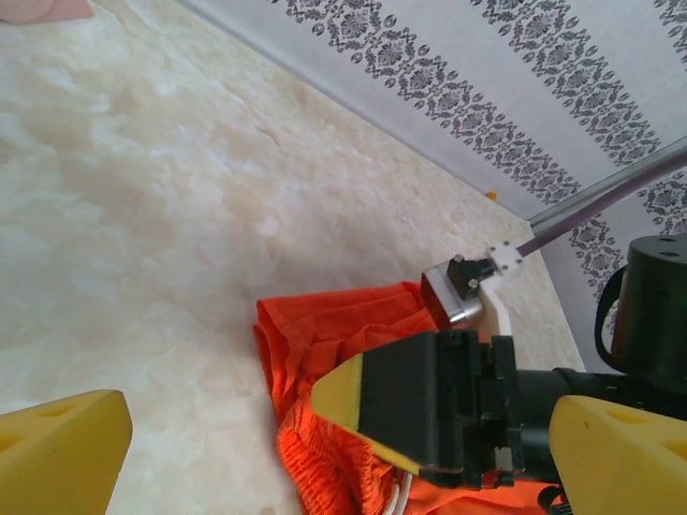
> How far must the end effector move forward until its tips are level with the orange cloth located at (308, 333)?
Close to 17 centimetres.
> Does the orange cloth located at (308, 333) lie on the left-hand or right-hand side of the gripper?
I'm going with left.
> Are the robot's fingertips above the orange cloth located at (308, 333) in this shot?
No.
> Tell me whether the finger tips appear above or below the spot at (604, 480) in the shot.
The finger tips appear above the spot at (604, 480) in the shot.
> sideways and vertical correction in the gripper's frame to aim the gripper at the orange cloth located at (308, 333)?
It's 2 centimetres left and 10 centimetres down in the gripper's frame.
